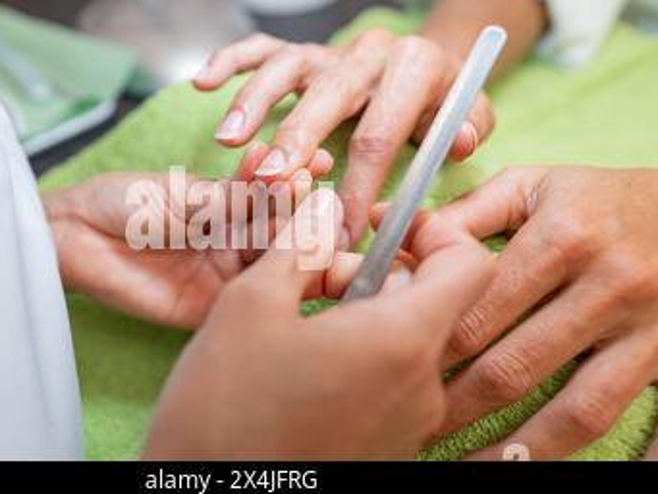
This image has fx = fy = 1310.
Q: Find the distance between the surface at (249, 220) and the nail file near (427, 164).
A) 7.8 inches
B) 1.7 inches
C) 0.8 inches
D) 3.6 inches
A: D
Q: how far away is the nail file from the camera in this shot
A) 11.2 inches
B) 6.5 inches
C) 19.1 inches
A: C
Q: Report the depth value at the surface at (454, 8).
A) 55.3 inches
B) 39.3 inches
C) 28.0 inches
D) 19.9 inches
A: C
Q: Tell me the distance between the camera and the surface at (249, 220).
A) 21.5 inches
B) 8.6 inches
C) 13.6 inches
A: A
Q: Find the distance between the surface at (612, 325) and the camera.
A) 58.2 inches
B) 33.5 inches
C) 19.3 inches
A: C
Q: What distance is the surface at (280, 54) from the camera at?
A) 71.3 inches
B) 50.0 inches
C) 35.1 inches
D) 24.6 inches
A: D
